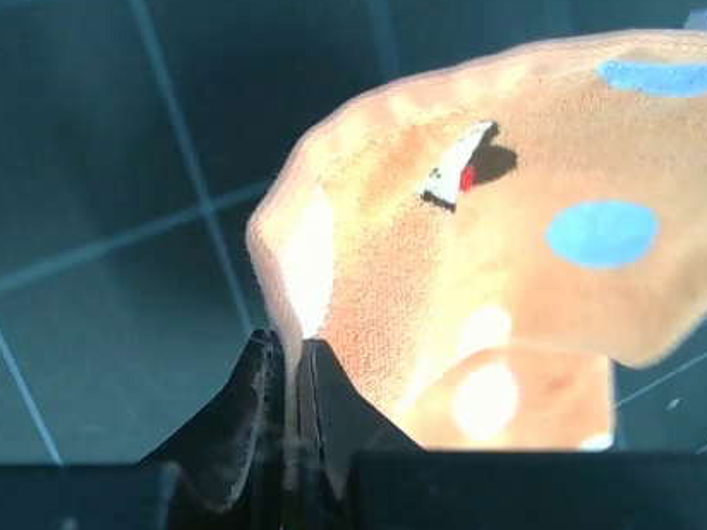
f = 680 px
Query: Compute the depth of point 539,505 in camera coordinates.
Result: 34 mm
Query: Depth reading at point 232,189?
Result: 308 mm
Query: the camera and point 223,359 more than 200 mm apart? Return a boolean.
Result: true
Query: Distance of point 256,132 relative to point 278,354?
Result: 196 mm
